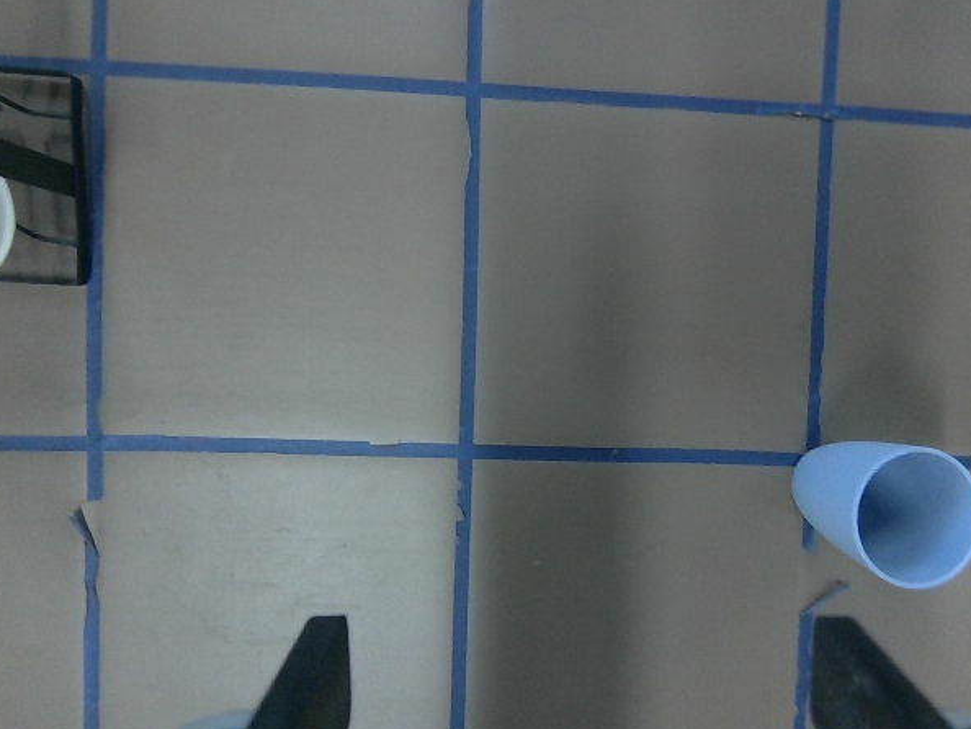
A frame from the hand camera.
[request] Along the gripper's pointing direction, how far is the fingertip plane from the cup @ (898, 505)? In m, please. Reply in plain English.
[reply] 0.327 meters along the approach axis.
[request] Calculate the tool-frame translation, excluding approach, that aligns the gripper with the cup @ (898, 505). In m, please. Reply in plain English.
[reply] Go 0.237 meters to the right and 0.072 meters down.
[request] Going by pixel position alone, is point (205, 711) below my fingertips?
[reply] Yes.
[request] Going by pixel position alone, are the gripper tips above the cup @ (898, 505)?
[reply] No.
